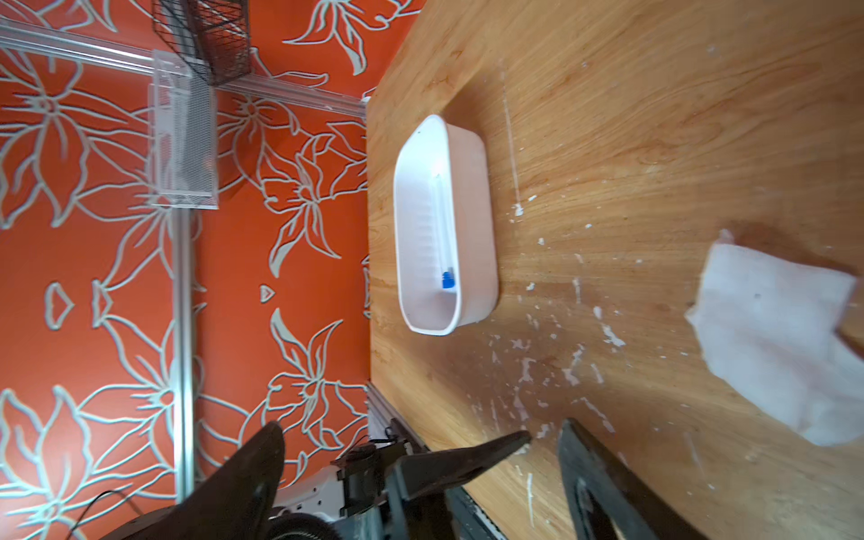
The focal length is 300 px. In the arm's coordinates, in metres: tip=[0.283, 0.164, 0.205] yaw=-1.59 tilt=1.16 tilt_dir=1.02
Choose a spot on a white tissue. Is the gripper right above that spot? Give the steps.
White tissue: pixel (766, 313)
Going straight down, the gripper lands at: (714, 359)
Offset right in the image: about 0.022 m
Offset up in the image: about 0.028 m
Image right, in the arm's axes = (cos(yaw), sin(yaw)) = (cos(-1.59), sin(-1.59)) = (-0.019, -1.000)
Image up, in the arm's axes = (-sin(yaw), cos(yaw)) = (1.000, -0.019)
Move = offset right * image right + offset up * image up = 0.022 * (-0.019, -1.000) + 0.028 * (1.000, -0.019) = (0.028, -0.023) m
Target = tip + move = (0.283, 0.164) + (0.028, -0.023) = (0.311, 0.141) m
Length of the move = sqrt(0.028^2 + (-0.023)^2) = 0.036 m
Lined up (within 0.02 m)? 0.036 >= 0.02, so no
